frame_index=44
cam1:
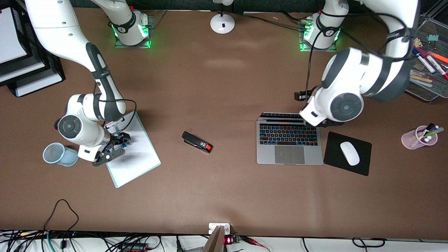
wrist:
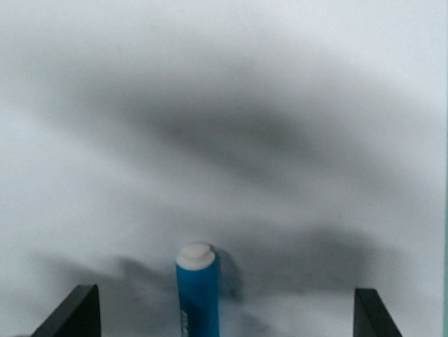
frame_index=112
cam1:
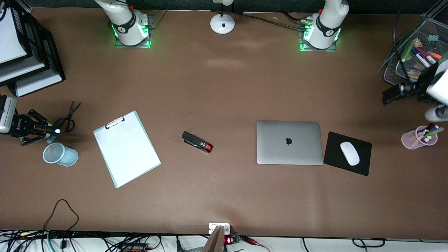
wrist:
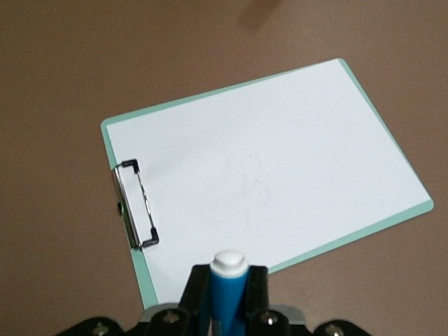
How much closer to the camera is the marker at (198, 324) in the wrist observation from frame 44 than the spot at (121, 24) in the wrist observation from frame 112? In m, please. 0.341 meters
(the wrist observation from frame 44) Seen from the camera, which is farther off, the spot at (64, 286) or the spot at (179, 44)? The spot at (64, 286)
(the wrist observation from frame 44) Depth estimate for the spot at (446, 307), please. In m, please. 0.183 meters
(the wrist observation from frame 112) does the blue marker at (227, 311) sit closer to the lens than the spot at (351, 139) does Yes
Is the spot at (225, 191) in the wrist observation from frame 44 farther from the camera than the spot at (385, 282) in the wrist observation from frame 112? No
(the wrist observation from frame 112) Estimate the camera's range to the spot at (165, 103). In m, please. 0.460 meters
